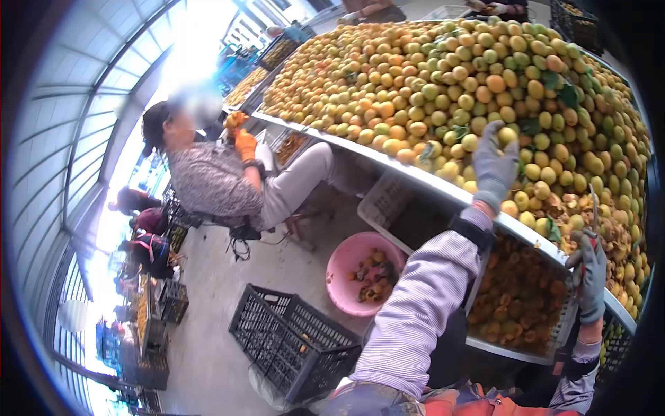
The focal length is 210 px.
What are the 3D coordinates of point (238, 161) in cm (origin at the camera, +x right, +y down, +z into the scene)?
(-38.5, -18.2, 76.5)

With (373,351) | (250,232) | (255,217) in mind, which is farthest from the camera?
(250,232)

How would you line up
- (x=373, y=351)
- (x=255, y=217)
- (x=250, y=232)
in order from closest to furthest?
(x=373, y=351) → (x=255, y=217) → (x=250, y=232)

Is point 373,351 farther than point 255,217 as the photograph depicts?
No

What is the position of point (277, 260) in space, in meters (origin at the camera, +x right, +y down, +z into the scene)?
(-0.369, 0.324, 1.268)

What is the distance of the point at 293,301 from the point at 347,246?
0.436 m

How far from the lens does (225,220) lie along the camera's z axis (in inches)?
29.21

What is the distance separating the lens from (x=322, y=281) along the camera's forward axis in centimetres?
101.7

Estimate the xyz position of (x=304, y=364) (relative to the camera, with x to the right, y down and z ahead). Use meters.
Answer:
(-0.099, 0.489, 0.529)

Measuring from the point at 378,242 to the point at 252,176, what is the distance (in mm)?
583

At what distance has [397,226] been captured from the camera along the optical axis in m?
0.953

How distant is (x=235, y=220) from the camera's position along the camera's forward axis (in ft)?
2.555

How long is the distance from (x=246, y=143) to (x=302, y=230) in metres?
0.619

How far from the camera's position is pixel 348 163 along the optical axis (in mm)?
872

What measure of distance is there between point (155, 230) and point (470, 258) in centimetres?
323.2

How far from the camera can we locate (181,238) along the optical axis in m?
2.298

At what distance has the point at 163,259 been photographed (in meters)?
1.772

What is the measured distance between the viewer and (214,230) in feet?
6.154

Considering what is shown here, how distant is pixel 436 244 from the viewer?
0.860 feet

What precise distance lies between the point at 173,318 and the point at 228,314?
101.6cm

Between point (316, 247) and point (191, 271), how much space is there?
1670 millimetres
